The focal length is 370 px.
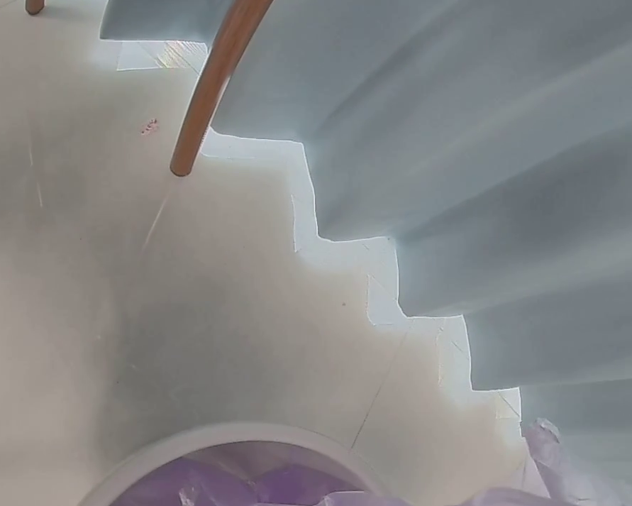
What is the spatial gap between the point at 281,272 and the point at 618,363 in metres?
0.471

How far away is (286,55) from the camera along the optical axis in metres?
0.370

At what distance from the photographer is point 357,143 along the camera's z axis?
440mm

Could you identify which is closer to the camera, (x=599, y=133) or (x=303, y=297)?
(x=599, y=133)

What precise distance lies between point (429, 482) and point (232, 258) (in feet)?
1.475

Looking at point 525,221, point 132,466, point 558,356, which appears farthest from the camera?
point 558,356

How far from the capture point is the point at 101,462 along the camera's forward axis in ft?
1.038

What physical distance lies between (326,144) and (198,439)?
0.409 metres

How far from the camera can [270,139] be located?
516 mm

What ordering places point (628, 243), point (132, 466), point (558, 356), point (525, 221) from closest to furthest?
1. point (132, 466)
2. point (628, 243)
3. point (525, 221)
4. point (558, 356)

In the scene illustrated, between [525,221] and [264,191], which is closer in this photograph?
[525,221]

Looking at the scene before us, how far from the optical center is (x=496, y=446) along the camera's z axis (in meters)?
0.590

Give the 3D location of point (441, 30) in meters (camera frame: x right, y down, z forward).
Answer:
(0.107, -0.220, 0.326)

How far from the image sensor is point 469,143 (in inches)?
12.44

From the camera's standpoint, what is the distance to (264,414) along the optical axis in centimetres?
41.5

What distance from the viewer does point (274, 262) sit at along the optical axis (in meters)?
0.501

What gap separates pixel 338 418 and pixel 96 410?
0.292 meters

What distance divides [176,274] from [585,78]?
440 mm

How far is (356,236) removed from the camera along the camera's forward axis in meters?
0.506

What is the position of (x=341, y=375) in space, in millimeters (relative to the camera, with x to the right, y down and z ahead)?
(31, 165, 485)

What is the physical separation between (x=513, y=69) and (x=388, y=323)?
1.305 ft

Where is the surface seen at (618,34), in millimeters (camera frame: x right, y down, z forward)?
(197, -173, 195)
